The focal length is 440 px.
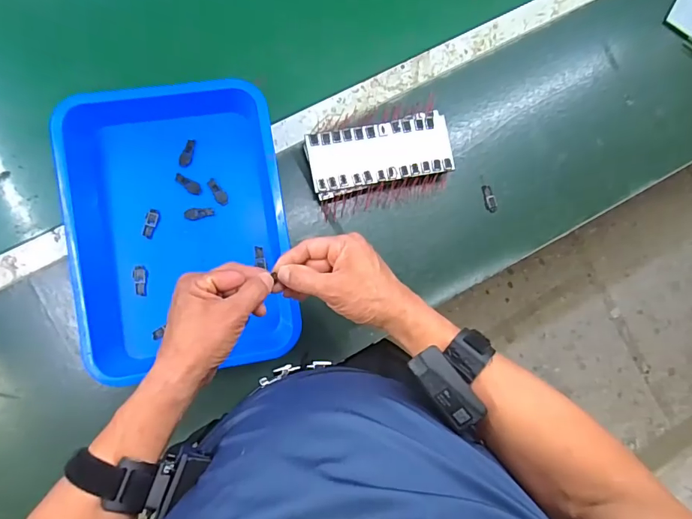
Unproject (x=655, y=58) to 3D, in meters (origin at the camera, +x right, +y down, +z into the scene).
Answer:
(0.477, -0.310, 0.682)

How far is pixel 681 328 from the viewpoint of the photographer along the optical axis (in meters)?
1.501

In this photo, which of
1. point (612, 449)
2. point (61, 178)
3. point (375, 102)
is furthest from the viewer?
point (375, 102)

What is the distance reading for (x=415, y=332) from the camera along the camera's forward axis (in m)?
0.406

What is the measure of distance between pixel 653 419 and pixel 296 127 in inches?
61.17

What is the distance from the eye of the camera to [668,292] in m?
1.487

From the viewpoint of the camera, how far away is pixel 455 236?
0.638 m

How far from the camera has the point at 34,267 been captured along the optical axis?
568 mm

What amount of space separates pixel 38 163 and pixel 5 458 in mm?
427

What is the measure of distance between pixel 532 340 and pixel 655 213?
611mm

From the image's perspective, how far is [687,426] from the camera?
144.8cm

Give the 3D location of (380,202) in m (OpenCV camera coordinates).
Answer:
(0.050, -0.082, 0.634)

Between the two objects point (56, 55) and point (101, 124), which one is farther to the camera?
point (56, 55)

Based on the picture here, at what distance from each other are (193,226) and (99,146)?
156 mm

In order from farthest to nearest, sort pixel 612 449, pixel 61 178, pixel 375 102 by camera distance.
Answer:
pixel 375 102 → pixel 61 178 → pixel 612 449

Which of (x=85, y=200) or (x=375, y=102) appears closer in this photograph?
(x=85, y=200)

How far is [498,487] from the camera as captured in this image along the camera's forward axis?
0.994 ft

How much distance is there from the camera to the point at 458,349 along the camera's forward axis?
39.2 cm

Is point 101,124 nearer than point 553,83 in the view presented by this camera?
Yes

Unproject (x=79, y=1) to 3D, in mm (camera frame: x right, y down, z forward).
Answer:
(-386, -375, 637)

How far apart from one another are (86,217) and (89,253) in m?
0.048

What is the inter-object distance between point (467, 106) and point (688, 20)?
1.258ft

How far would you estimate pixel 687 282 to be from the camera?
1.488 metres
